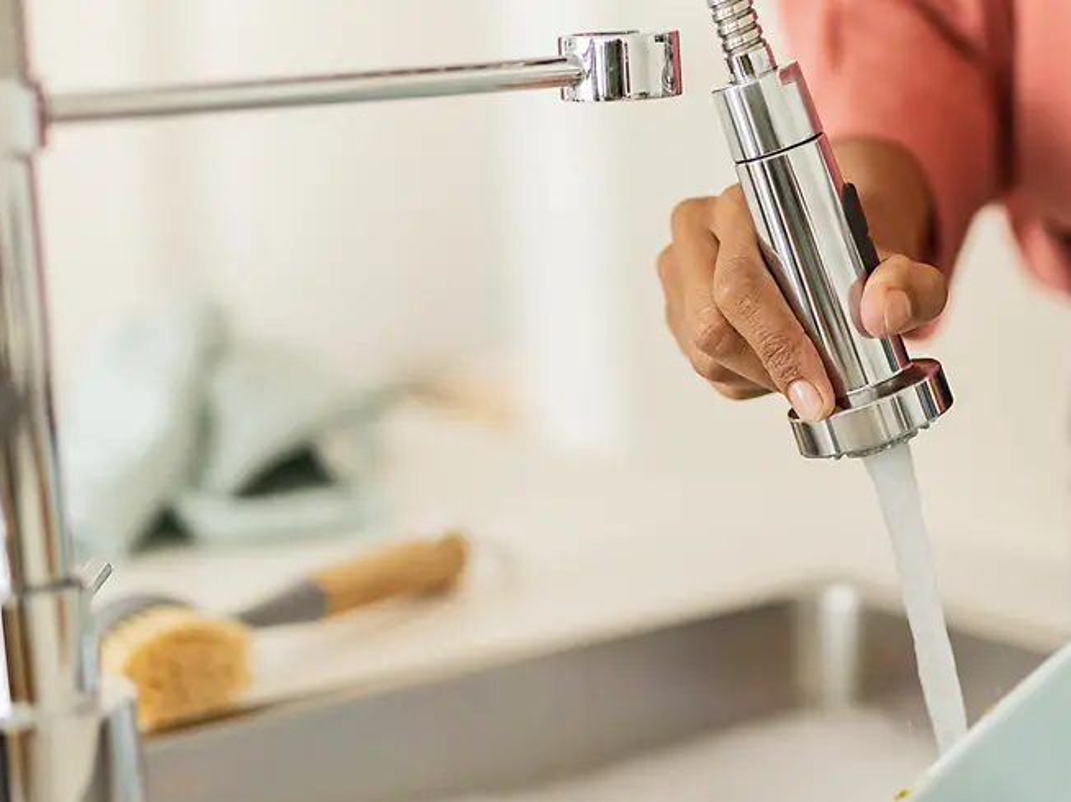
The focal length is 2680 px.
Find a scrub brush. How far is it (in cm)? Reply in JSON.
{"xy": [220, 644], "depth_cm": 107.9}
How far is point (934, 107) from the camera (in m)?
1.16
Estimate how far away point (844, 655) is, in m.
1.21
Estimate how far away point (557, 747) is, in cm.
114.9
